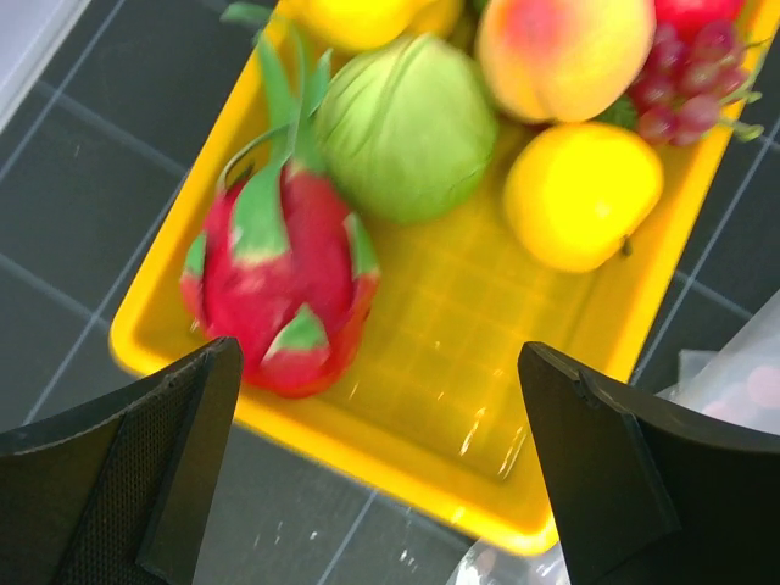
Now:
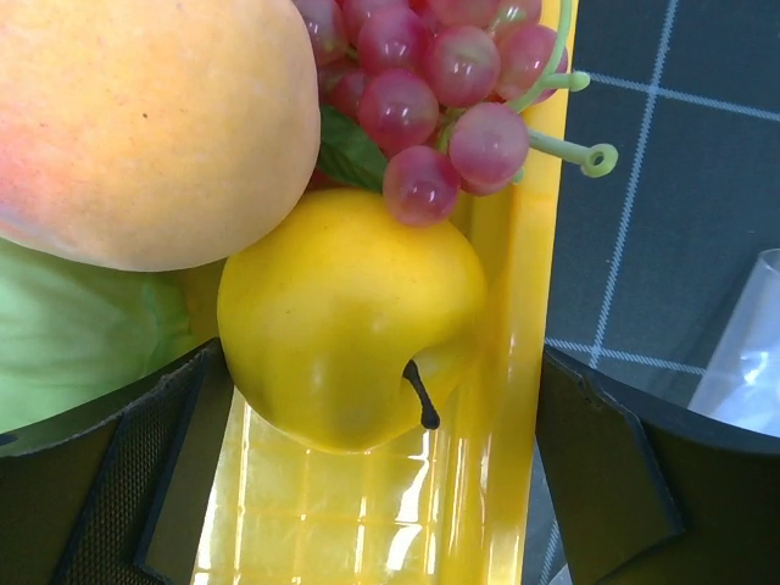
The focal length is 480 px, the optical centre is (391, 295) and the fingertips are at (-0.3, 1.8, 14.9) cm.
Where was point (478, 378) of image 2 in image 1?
[645, 244]
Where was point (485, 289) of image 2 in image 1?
[661, 191]
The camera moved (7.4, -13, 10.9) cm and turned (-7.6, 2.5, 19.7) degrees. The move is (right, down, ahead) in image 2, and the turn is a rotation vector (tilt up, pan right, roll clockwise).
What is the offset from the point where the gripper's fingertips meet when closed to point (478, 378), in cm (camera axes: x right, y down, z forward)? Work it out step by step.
Same point in image 1: (645, 244)
Lens distortion: small
Corrected for the turn = (645, 244) rotated by (7.6, -2.5, -19.7) degrees = (584, 100)
Shift in y = 100 − 378 = -278 px
Pixels from centre = 100 − 295 = -195 px
Depth = (focal length × move down − pixels from centre × move ahead) / shift = (480 × (-13) − (-195) × 10.9) / (-278) = (-6240 − (-2125.5)) / (-278) = -4114.5 / (-278) = 14.8 cm
Right of the camera = (x − centre x) × depth / focal length = (478 − 391) × 14.8 / 480 = 2.7 cm
Down from the camera = (y − centre y) × depth / focal length = (378 − 295) × 14.8 / 480 = 2.6 cm
Offset = (right, down, depth) − fingertips = (2.7, 2.6, 14.8) − (-0.3, 1.8, 14.9) = (3.0, 0.8, -0.1) cm
Between the fingers? maybe
